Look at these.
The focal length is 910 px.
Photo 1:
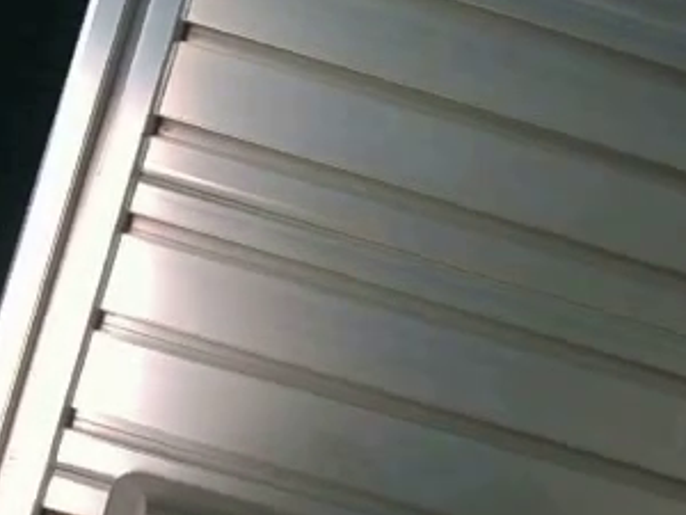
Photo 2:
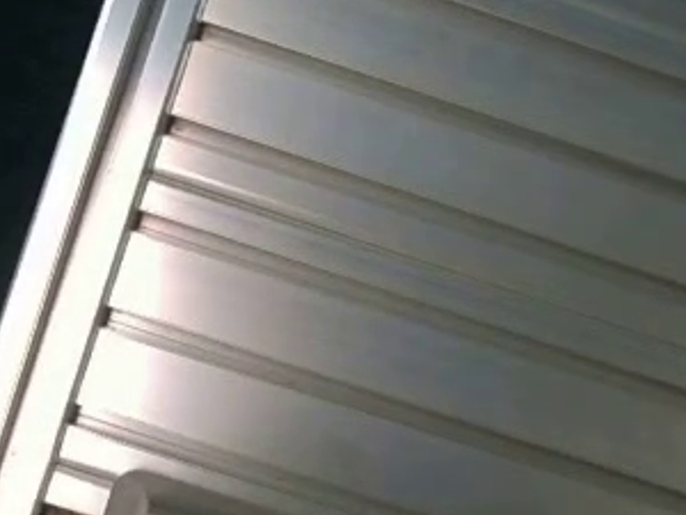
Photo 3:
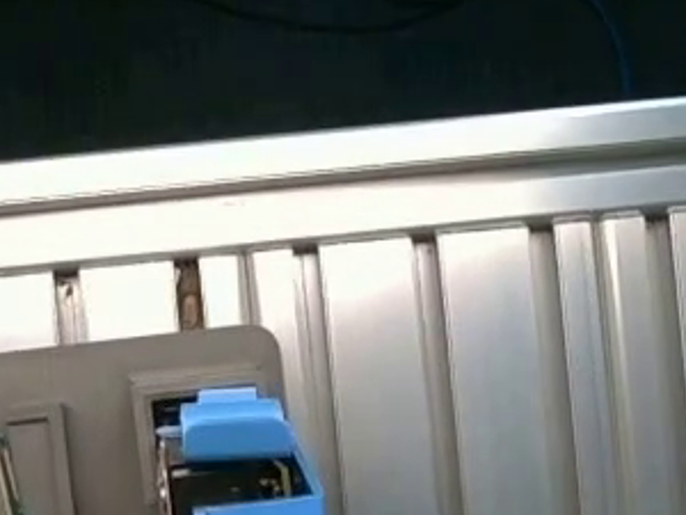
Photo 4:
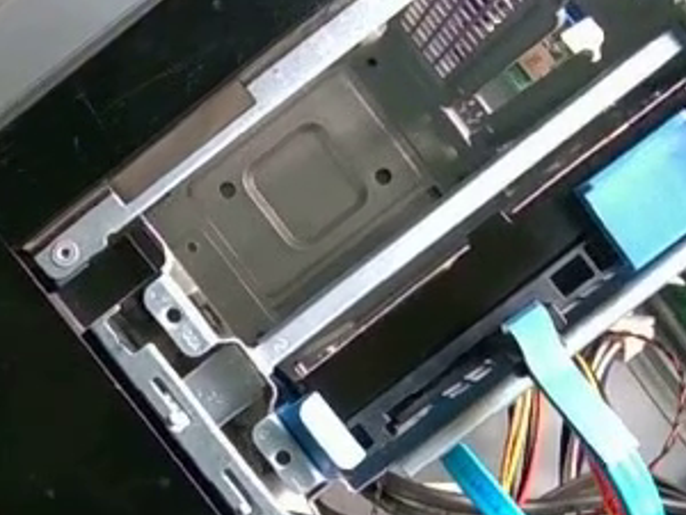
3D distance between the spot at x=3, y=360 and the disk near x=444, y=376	88 mm.
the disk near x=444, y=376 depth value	189 mm.
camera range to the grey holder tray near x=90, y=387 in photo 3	279 mm.
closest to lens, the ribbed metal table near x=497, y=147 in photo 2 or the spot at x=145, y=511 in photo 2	The spot at x=145, y=511 in photo 2.
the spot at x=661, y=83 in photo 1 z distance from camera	399 mm.
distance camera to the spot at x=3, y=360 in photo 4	157 mm.
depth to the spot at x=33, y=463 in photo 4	157 mm.
